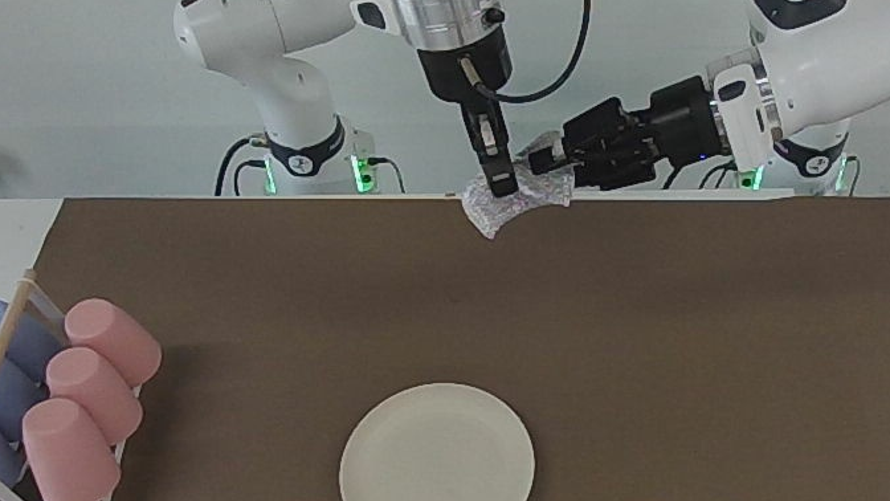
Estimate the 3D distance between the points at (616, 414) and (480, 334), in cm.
21.8
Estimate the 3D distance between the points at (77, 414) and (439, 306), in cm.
45.4
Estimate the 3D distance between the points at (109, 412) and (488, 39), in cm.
58.8
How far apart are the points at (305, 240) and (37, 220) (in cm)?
40.1
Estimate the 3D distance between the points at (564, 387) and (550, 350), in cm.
6.1
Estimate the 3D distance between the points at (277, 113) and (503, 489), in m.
0.68
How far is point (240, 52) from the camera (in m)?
1.10
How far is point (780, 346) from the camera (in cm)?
109.5
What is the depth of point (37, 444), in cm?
81.6
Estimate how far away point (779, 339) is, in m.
1.10
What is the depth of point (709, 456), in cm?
99.3
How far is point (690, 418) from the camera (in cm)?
102.5
